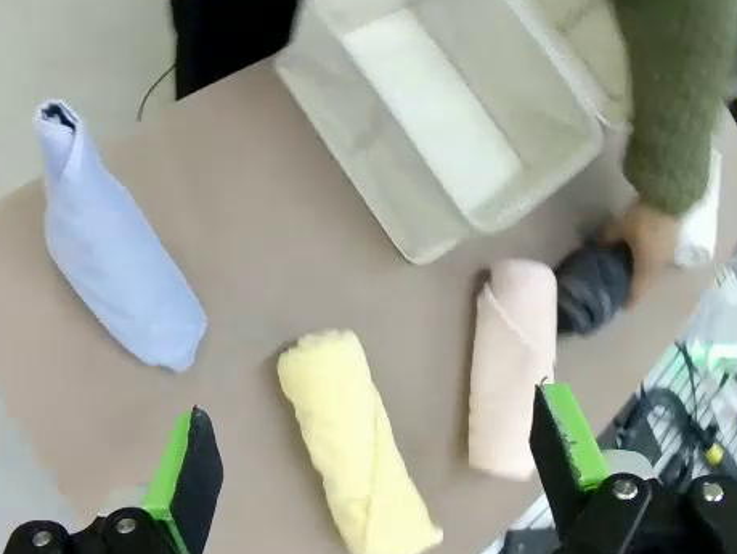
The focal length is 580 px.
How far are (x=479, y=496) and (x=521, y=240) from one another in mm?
363

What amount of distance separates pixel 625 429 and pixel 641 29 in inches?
29.34

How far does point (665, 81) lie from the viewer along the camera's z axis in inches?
20.90

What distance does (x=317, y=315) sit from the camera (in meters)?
0.629

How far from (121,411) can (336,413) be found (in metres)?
0.200

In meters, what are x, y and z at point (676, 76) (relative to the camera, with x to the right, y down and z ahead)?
(0.323, -0.199, 0.519)

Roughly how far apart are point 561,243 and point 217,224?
524mm

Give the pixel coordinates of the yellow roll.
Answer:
[357, 440]

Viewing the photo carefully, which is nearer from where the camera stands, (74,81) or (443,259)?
(443,259)

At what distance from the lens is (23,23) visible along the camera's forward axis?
136.7 cm

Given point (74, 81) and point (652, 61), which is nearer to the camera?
point (652, 61)

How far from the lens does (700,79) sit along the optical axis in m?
0.509

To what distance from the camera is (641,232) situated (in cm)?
68.0

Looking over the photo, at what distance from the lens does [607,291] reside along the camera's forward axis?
2.258ft

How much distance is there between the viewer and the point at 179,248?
1.838 feet

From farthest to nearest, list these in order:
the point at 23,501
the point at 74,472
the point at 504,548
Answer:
the point at 23,501, the point at 504,548, the point at 74,472

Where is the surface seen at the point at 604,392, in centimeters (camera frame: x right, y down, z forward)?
(34.0, 16.6, 78.2)

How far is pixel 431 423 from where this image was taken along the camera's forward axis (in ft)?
2.223
